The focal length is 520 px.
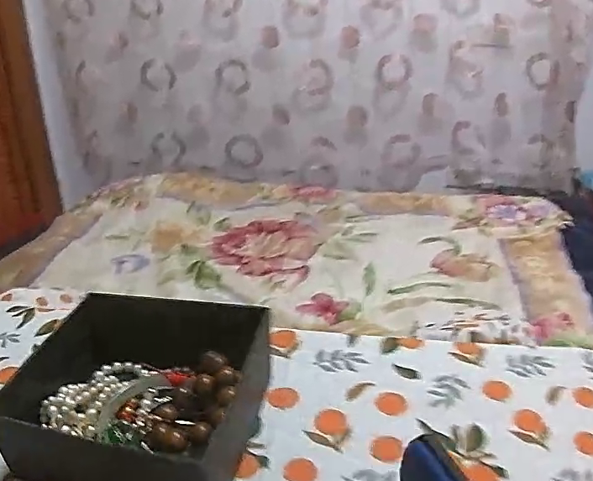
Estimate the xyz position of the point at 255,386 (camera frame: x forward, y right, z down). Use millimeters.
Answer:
(293, -23, 85)

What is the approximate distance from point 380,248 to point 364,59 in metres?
1.103

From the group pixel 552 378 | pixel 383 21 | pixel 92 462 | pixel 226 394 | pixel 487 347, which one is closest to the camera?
pixel 92 462

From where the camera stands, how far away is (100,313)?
1.101 ft

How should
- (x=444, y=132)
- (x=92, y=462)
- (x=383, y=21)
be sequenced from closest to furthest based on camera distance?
(x=92, y=462)
(x=383, y=21)
(x=444, y=132)

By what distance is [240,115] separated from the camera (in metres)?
2.131

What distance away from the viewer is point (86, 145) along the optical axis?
88.77 inches

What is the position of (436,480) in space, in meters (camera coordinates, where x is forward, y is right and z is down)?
(0.092, 0.029, 0.046)

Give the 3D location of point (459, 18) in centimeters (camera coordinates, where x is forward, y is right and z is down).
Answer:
(185.2, 67.3, -87.8)

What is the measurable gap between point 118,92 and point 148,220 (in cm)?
112.4

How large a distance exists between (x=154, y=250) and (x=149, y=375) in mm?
899

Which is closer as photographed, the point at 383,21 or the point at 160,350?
the point at 160,350

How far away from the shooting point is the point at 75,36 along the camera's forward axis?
79.96 inches

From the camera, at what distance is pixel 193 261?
1.119 metres

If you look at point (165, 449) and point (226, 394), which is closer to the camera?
point (165, 449)

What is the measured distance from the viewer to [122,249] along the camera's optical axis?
1.137 metres

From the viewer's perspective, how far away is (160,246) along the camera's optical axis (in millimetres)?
1184

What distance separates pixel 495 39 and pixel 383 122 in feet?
1.946

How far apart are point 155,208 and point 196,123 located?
93.2cm

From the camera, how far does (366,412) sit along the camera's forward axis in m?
0.310

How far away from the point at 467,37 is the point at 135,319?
76.61 inches

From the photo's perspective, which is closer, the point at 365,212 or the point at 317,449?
the point at 317,449

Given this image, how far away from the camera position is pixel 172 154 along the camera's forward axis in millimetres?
2235
